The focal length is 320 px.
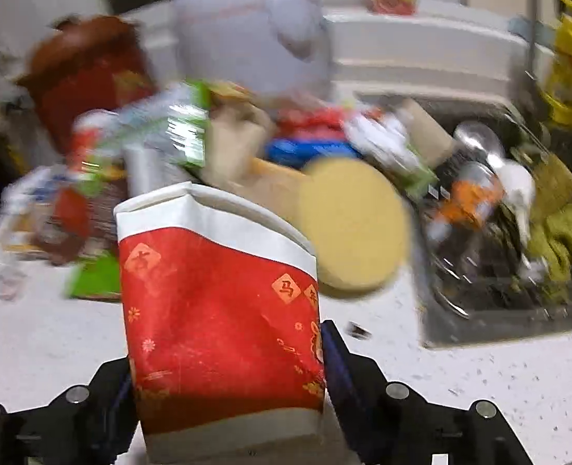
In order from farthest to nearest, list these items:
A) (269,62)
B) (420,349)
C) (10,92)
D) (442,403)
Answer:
(10,92) → (269,62) → (420,349) → (442,403)

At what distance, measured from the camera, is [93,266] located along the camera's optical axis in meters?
0.221

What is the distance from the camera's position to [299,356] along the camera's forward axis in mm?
90

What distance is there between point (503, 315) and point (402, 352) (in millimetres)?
86

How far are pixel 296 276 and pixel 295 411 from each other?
4.3 cm

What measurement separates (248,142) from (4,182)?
0.842m

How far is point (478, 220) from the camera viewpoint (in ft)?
0.863

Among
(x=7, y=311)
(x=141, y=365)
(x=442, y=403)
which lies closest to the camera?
(x=141, y=365)

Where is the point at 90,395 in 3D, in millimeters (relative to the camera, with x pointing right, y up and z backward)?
(-48, -41, -62)

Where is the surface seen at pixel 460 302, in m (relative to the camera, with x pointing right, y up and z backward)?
(0.121, -0.045, -0.193)

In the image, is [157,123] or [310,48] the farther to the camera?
[310,48]

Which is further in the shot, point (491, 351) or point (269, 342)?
point (491, 351)

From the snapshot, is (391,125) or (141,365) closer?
(141,365)

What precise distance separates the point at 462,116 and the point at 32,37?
86.6 cm

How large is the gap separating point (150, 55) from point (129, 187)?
0.474m

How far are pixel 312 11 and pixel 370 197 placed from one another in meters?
0.259

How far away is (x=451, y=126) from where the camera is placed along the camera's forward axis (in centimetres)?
44.4

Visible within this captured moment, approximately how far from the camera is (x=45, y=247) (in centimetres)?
23.7

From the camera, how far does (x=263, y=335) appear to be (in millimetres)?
87

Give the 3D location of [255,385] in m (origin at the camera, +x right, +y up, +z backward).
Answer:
(-0.007, -0.040, -0.078)

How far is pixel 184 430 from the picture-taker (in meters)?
0.067

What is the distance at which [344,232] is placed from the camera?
0.199 meters

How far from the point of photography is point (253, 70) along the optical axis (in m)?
0.330
